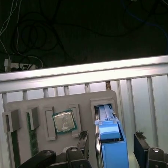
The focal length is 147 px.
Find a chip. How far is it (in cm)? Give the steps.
Location: (64, 121)
Endpoints: (54, 124), (74, 119)
Apparent span = sqrt((74 - 54)**2 + (124 - 119)**2) = 21 px
True span ~ 3.7 cm
Depth = focal length * true span / apparent span = 147 * 3.7 / 21 = 25.9 cm
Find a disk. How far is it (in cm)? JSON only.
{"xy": [110, 153], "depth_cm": 12.0}
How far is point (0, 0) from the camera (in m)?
1.080
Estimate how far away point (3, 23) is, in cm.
108.3
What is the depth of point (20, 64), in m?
1.083
